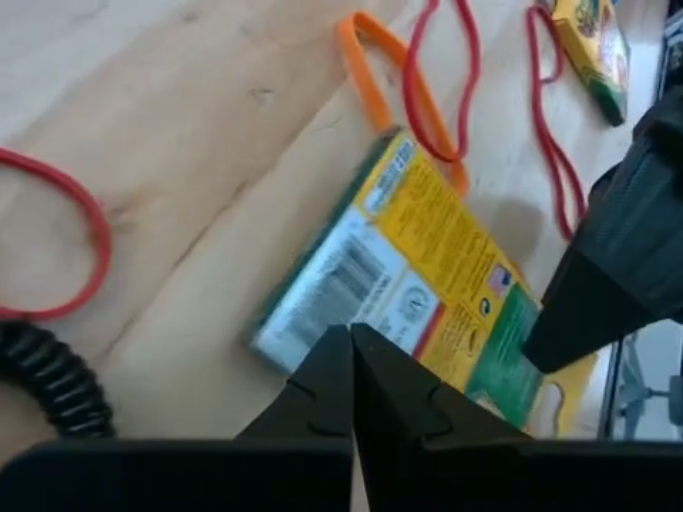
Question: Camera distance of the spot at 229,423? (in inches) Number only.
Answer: 4.2

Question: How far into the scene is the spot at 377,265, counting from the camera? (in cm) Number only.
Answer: 12.2

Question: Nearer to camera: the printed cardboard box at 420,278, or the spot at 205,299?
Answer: spot at 205,299

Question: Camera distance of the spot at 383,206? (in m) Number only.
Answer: 0.123

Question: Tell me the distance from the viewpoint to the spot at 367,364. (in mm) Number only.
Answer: 83

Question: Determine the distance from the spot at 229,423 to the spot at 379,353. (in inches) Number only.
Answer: 1.7

